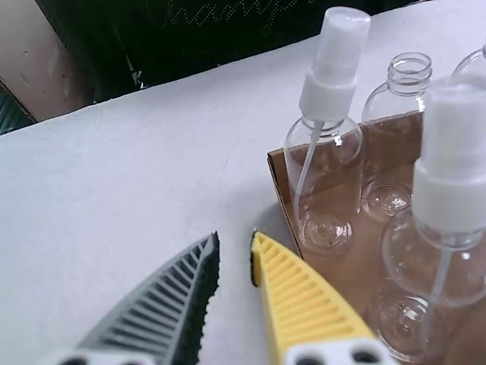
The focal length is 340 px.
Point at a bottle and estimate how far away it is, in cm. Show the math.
Pixel: (323, 153)
Edge pixels: (291, 128), (361, 132)
Apparent size = sqrt((361 - 291)^2 + (132 - 128)^2) = 70 px
Physical size: about 3.3 cm
Depth = focal length * physical size / apparent size = 340 * 3.3 / 70 = 16.0 cm
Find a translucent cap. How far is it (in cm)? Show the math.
Pixel: (329, 84)
Edge pixels: (314, 59), (356, 70)
Apparent size = sqrt((356 - 314)^2 + (70 - 59)^2) = 43 px
Physical size: about 1.8 cm
Depth = focal length * physical size / apparent size = 340 * 1.8 / 43 = 14.2 cm
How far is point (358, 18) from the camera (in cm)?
12.7
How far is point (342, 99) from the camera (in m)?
0.14
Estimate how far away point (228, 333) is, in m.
0.21
